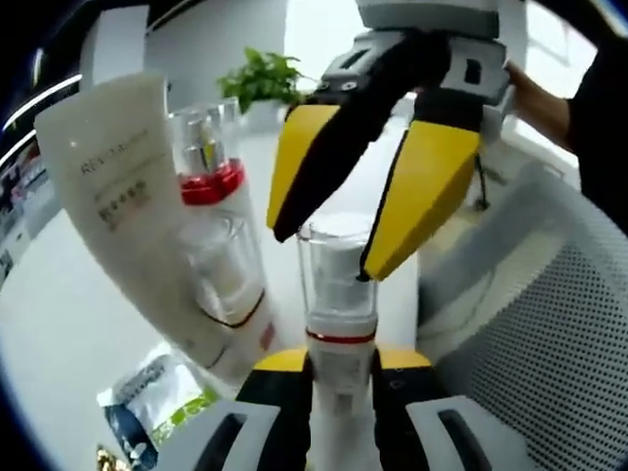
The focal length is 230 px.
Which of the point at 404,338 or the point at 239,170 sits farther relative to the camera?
the point at 404,338

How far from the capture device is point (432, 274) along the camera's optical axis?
20.8 cm

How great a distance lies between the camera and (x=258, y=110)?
798 millimetres

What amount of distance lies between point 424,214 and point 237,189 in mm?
92

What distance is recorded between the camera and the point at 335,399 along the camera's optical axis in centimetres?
8.9

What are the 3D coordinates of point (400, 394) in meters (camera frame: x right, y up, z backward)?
(0.028, -0.053, -0.059)

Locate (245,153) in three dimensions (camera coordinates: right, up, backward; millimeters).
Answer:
(-189, 223, -580)

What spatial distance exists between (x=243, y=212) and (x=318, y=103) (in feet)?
0.226

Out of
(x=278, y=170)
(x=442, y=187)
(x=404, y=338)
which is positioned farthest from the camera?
(x=404, y=338)

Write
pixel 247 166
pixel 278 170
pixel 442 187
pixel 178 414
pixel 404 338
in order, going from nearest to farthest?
1. pixel 442 187
2. pixel 278 170
3. pixel 178 414
4. pixel 404 338
5. pixel 247 166

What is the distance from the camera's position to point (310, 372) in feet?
0.296

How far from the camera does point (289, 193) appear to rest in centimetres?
6.9

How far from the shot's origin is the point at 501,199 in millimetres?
151

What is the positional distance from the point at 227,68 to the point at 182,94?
69.5 centimetres

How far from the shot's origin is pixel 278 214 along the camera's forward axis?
0.230 feet

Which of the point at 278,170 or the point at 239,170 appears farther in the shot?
the point at 239,170

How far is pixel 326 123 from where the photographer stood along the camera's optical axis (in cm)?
6.8

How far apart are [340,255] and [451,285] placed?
0.156 metres

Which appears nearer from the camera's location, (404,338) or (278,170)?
(278,170)

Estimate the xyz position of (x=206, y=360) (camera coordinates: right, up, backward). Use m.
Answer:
(-0.066, -0.072, -0.111)

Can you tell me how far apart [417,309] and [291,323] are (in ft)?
0.369

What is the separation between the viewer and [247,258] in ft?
0.297

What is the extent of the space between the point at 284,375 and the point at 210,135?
4.39 inches
